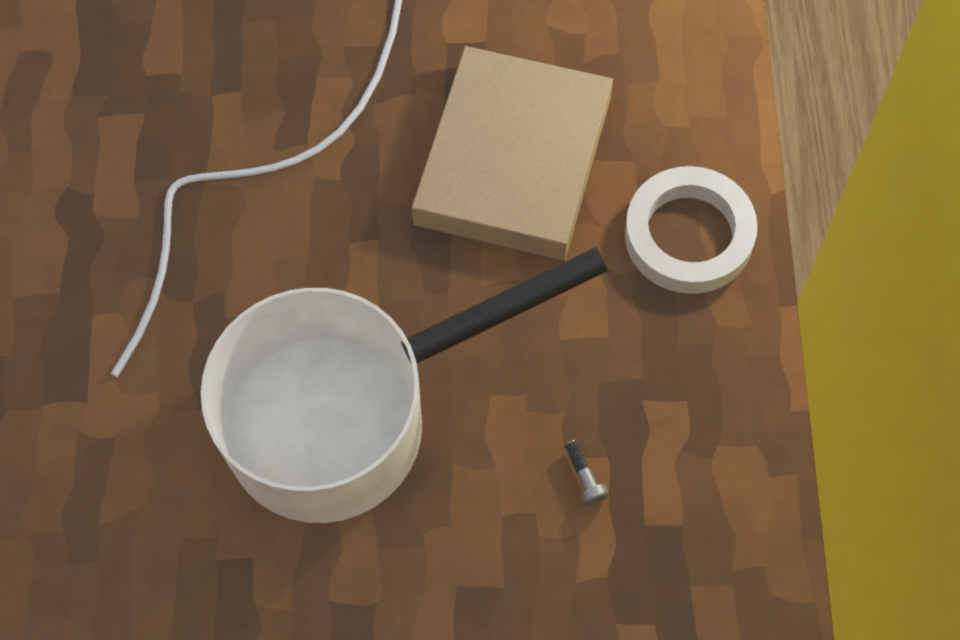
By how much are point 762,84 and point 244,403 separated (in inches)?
21.83

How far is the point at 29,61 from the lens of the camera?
4.695 feet

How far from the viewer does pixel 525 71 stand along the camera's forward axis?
1.38m

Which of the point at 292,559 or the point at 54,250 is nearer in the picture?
the point at 292,559

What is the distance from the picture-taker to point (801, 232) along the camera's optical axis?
2396mm

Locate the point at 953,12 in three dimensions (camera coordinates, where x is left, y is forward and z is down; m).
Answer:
(-0.455, 1.466, -0.295)

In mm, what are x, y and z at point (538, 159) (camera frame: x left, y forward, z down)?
(-51, 1340, -141)

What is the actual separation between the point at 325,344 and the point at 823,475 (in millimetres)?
1017

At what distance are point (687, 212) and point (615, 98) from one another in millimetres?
133

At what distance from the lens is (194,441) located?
1275 millimetres

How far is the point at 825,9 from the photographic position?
2.56m

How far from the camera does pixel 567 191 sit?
4.352 feet

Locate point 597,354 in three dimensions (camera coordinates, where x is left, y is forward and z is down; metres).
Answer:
(-0.100, 1.301, 0.029)

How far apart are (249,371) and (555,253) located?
28.2 cm

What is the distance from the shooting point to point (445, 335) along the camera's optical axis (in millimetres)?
1202

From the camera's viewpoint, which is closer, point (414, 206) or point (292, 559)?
point (292, 559)

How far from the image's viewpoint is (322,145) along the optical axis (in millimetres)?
1382

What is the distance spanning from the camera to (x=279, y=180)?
1375 millimetres

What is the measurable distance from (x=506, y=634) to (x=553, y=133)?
1.444 ft

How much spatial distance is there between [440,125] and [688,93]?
0.23 meters
